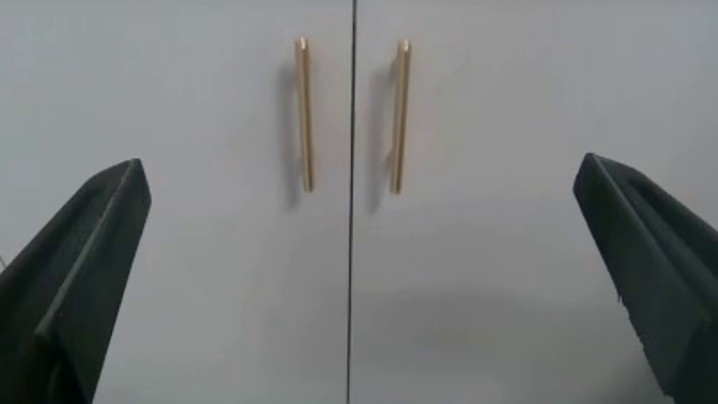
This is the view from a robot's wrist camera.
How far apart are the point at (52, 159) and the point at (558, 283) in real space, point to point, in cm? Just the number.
56
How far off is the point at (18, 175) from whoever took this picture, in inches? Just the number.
22
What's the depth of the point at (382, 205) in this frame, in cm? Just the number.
60
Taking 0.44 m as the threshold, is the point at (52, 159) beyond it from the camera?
yes
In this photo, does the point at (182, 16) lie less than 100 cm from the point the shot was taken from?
yes
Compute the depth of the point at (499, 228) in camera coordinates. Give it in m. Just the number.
0.62
